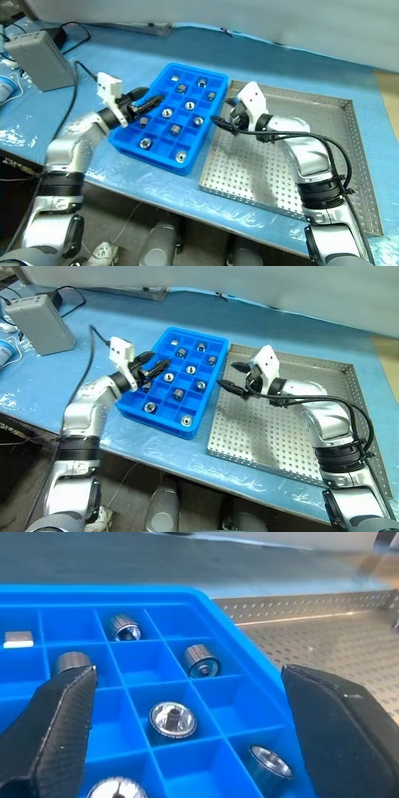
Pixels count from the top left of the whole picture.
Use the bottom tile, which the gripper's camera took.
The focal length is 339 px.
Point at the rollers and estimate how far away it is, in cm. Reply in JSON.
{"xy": [172, 719], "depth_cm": 22.6}
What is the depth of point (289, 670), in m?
0.10
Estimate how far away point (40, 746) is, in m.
0.06
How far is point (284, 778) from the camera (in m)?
0.20
